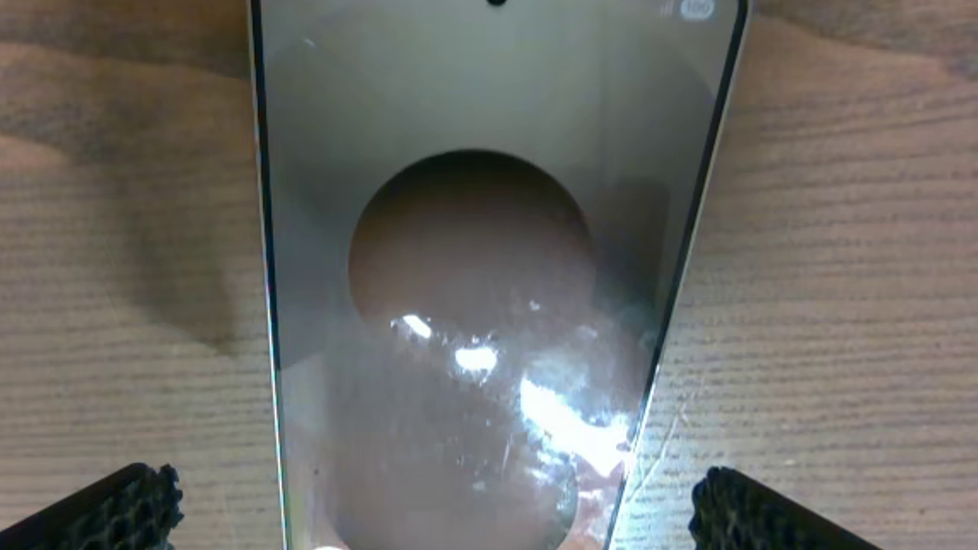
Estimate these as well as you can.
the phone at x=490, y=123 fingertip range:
6.4 centimeters
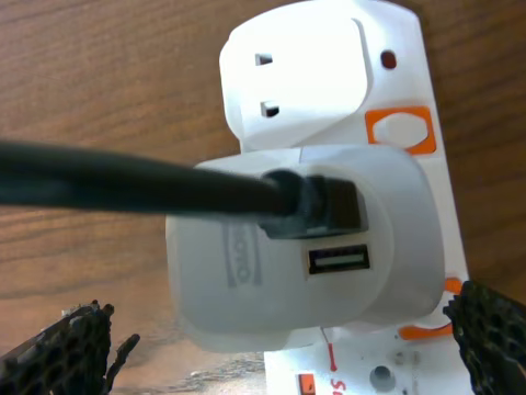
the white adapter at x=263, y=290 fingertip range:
2.0 centimeters
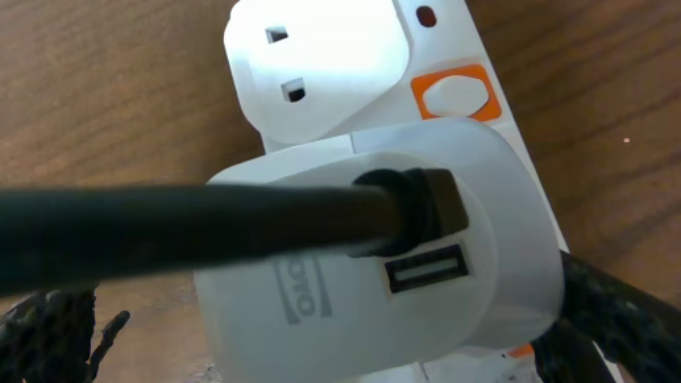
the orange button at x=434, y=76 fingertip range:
6.8 centimeters
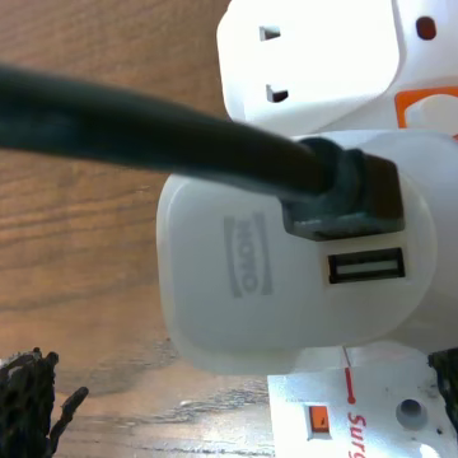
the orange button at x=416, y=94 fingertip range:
8.4 centimeters
